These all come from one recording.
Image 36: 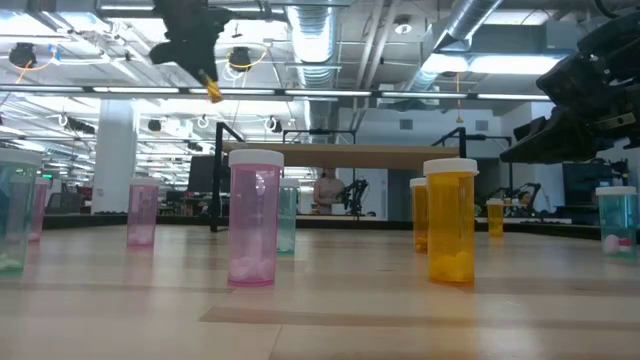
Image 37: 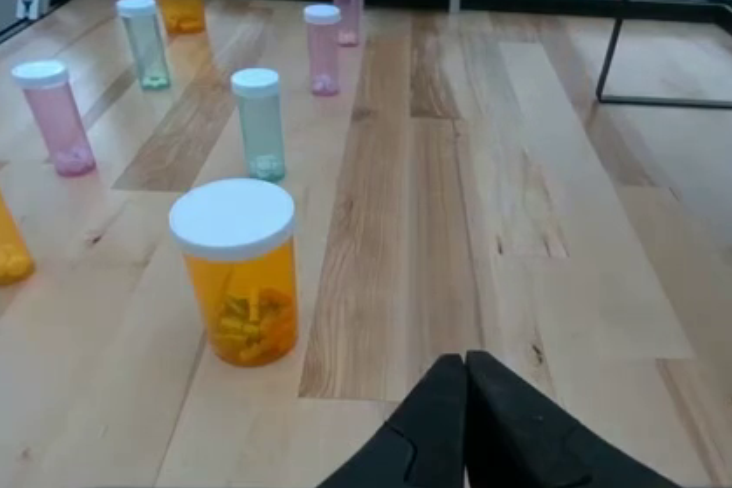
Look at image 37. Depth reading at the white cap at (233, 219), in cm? Approx. 20.4 cm
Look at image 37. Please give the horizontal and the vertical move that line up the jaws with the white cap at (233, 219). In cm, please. 7.5 cm to the left / 0.4 cm up
